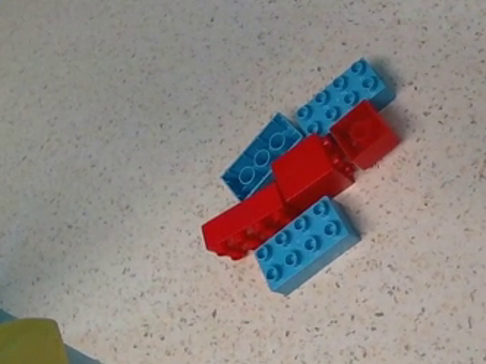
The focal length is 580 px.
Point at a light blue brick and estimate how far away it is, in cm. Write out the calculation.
Position in the image: (252, 171)
Endpoints: (233, 192), (293, 124)
Apparent size = sqrt((293 - 233)^2 + (192 - 124)^2) = 91 px
Real size: about 6.4 cm
Depth = focal length * real size / apparent size = 580 * 6.4 / 91 = 40.8 cm
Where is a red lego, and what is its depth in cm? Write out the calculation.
Position in the image: (362, 133)
Endpoints: (345, 114), (381, 158)
Apparent size = sqrt((381 - 345)^2 + (158 - 114)^2) = 57 px
Real size: about 3.7 cm
Depth = focal length * real size / apparent size = 580 * 3.7 / 57 = 37.6 cm
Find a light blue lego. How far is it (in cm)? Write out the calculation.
Position in the image: (319, 236)
Endpoints: (265, 277), (344, 216)
Apparent size = sqrt((344 - 265)^2 + (277 - 216)^2) = 100 px
Real size: about 6.5 cm
Depth = focal length * real size / apparent size = 580 * 6.5 / 100 = 37.7 cm
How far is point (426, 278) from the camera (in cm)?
33.8
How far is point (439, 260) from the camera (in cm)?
33.8
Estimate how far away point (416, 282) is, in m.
0.34
